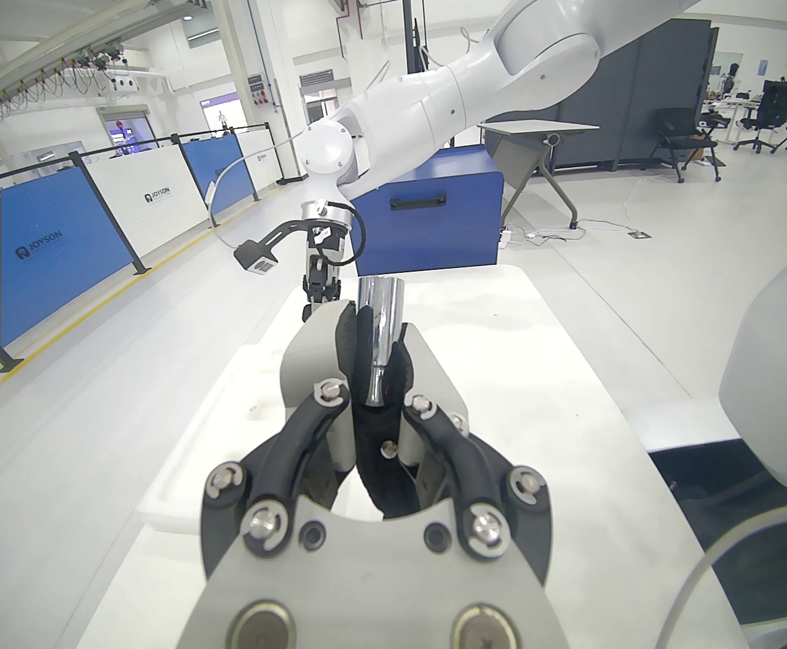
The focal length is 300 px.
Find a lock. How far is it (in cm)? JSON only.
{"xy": [382, 307], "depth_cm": 12.5}
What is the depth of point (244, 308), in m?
2.059
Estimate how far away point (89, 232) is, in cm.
254.1
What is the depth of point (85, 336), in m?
2.082
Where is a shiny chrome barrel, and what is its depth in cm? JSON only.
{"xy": [380, 332], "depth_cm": 12.1}
